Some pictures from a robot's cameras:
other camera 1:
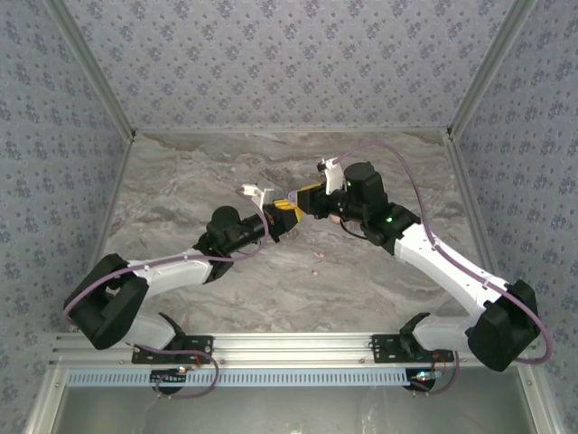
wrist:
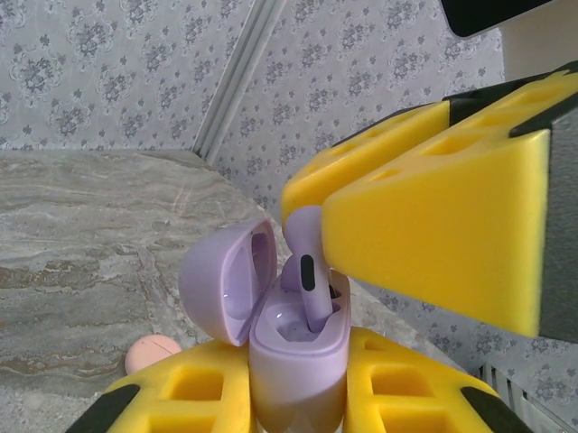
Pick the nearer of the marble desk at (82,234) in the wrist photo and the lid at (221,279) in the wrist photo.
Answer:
The lid
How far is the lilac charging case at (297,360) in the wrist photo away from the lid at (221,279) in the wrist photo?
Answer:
2cm
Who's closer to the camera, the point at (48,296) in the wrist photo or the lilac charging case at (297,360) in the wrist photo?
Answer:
The lilac charging case at (297,360) in the wrist photo
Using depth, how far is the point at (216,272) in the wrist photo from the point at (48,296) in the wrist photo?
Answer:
34cm
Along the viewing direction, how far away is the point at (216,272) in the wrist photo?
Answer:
7cm
